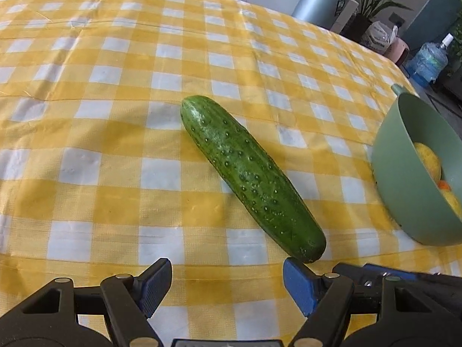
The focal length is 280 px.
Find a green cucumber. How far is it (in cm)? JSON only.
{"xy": [241, 162], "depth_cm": 19.5}
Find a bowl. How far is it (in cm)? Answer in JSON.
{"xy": [412, 197], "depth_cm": 22.2}
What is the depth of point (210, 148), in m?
0.206
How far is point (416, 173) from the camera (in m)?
0.209
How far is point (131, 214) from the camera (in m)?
0.184
